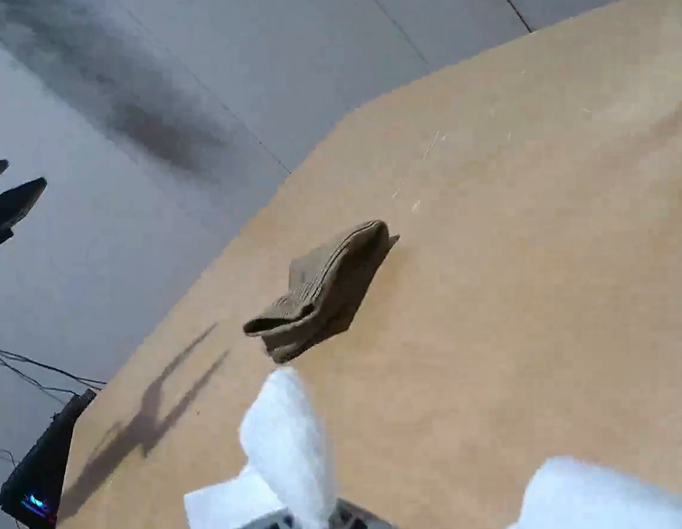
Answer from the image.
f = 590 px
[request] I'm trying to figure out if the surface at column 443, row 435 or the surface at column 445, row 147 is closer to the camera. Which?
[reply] surface at column 443, row 435
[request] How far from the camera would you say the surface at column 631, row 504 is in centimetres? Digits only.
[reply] 13.5
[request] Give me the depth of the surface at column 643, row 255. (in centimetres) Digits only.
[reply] 20.8
